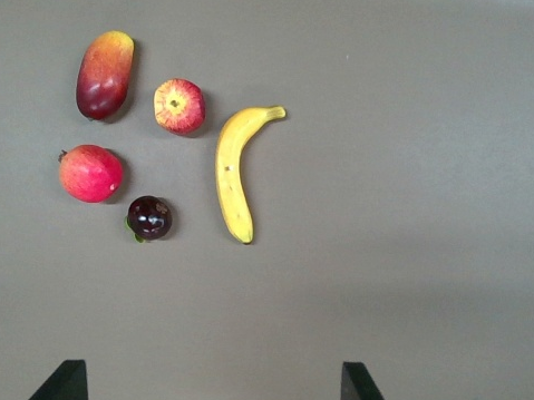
A scanner reads this picture one horizontal line at a time, beginning with the bottom line. Which of the banana or the apple does it reach first?
the banana
Suppose the image is cut down the middle and the two halves trade places. Would the apple then sit in the left-hand half?
no
Would a sideways shift to the camera's right take the gripper away from or toward the fruits?
away from
If a laser pointer held at the fruits put its dot on the banana, in which direction across the image was it shining, right or left?
right
Should the camera pan right to bring the apple to the centre of the shot?
no
Rejecting the object shown higher in the frame, which of the apple or the banana would be chosen?
the banana
